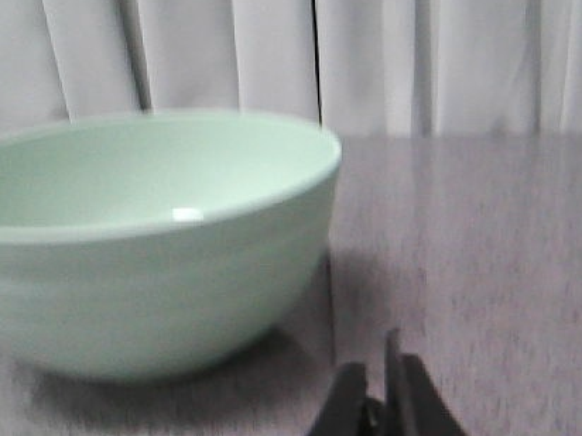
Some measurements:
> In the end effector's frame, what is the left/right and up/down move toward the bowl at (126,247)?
The gripper should go 9.2 cm left and 2.6 cm down.
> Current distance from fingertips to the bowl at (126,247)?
16.6 cm away.
